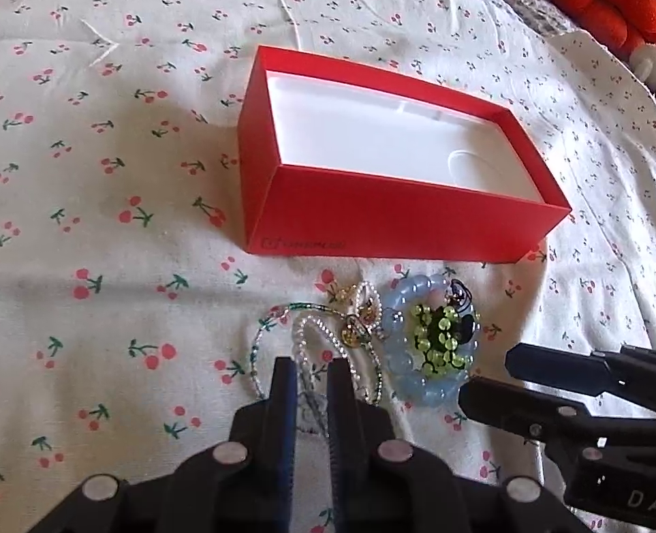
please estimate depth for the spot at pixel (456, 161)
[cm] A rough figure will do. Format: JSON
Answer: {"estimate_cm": 23}
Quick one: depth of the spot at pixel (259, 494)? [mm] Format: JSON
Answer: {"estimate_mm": 71}
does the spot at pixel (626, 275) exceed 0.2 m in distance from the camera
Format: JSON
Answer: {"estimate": true}
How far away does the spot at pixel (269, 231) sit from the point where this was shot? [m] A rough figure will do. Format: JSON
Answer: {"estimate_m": 0.18}
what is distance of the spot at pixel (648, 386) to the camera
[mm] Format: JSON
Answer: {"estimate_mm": 144}
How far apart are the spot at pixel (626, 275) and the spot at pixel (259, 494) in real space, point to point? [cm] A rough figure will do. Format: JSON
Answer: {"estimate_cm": 37}
